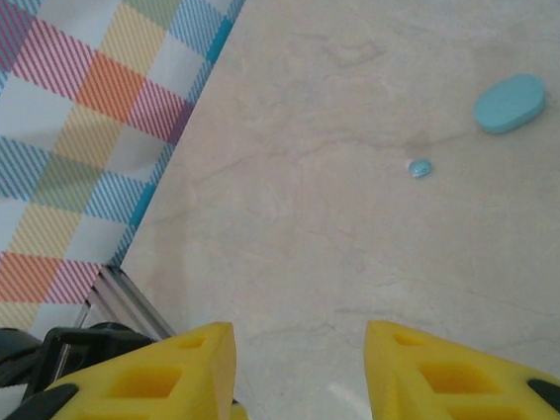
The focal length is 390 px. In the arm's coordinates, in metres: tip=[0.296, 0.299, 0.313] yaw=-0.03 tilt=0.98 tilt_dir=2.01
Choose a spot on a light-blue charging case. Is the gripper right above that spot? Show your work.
Light-blue charging case: pixel (513, 102)
Where the gripper would land: (500, 343)
Offset right in the picture ≈ 0.053 m
Offset up in the picture ≈ 0.201 m
Picture right, in the arm's axes = (cos(yaw), sin(yaw)) = (cos(-0.03), sin(-0.03)) = (1.000, -0.030)
Picture up, in the arm's axes = (-sin(yaw), cos(yaw)) = (0.030, 1.000)
Move = offset right × picture right + offset up × picture up = 0.053 × (1.000, -0.030) + 0.201 × (0.030, 1.000) = (0.059, 0.199) m
New position = tip + move = (0.296, 0.299) + (0.059, 0.199) = (0.355, 0.498) m
Distance to move = √(0.059² + 0.199²) = 0.208 m
Lined up (within 0.02 m)? 0.208 ≥ 0.02, so no
